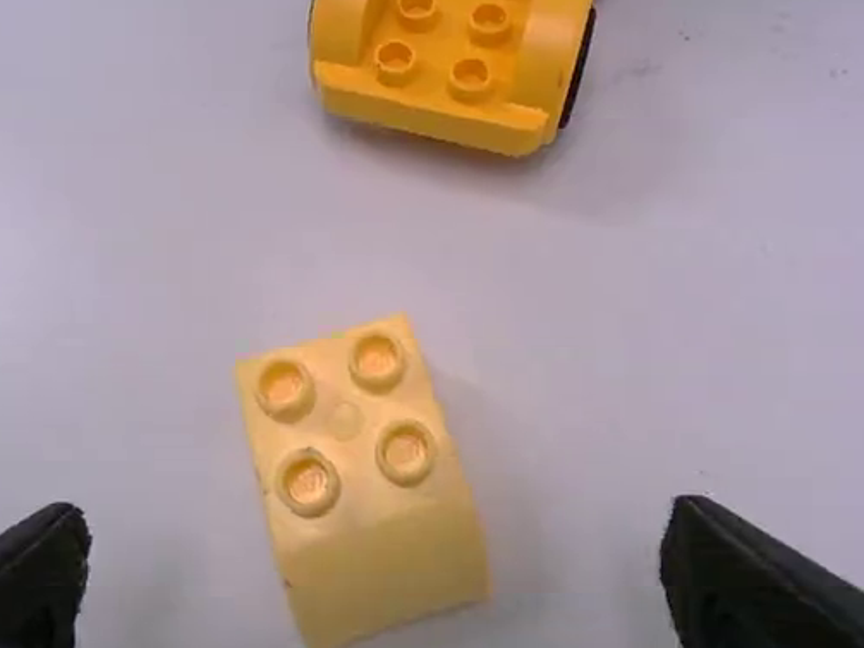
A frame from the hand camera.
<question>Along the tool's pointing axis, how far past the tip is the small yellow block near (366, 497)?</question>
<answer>The forward offset of the small yellow block near (366, 497) from the gripper's fingertips along the gripper's pointing direction is 1.1 centimeters.</answer>
